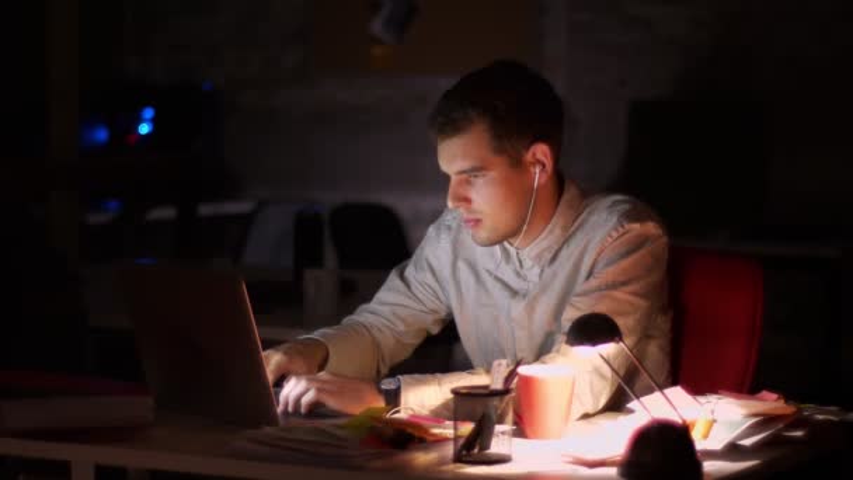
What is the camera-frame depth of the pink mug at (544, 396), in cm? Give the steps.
Edges: (544, 363), (544, 439)
Actual size parallel to the image plane ≈ 12.5 cm
Size in the image = 439 − 363 = 76 px
Focal length ≈ 1330 px
Distance from the camera = focal length × actual size ÷ size in the image = 1330 × 12.5 ÷ 76 = 218.8 cm
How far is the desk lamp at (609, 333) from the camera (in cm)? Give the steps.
Edges: (566, 337), (686, 418)
Actual size parallel to the image plane ≈ 22.3 cm
Size in the image = √((686 − 566)² + (418 − 337)²) = 145 px
Distance from the camera = focal length × actual size ÷ size in the image = 1330 × 22.3 ÷ 145 = 204.5 cm
